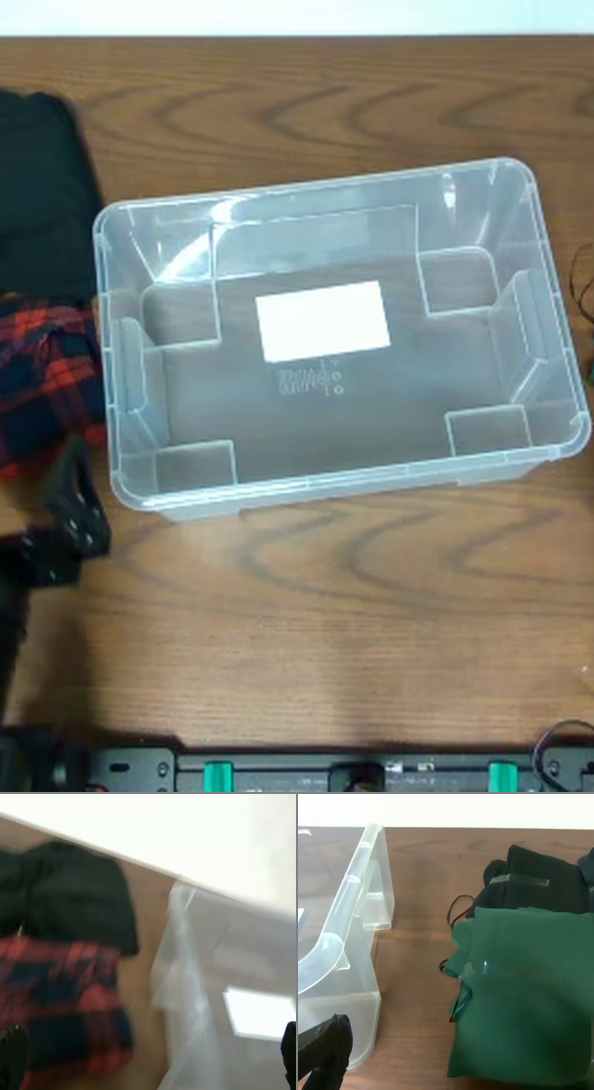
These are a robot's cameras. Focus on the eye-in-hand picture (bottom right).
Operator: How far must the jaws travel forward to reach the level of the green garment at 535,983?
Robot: 10.7 cm in the pointing direction.
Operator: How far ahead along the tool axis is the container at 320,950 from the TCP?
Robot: Still 5.4 cm.
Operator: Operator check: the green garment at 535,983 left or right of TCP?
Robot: Right, judging by the image.
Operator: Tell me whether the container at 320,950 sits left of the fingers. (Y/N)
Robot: Y
